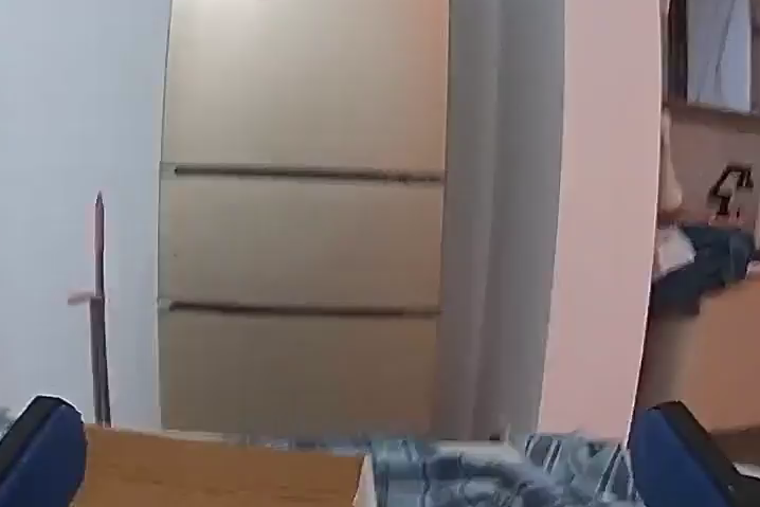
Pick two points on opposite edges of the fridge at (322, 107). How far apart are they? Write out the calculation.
True size ≈ 51.4 cm
Endpoints: (165, 102), (446, 112)
Size in pixels = √((446 − 165)² + (112 − 102)²) = 281 px
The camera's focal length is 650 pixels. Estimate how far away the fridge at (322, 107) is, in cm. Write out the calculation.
Depth = focal length × true size / size in pixels = 650 × 51.4 / 281 = 118.9 cm
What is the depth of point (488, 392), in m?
1.667
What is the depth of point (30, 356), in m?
1.638
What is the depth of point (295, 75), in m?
1.155
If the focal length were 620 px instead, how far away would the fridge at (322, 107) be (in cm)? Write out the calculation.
Depth = focal length × true size / size in pixels = 620 × 51.4 / 281 = 113.4 cm
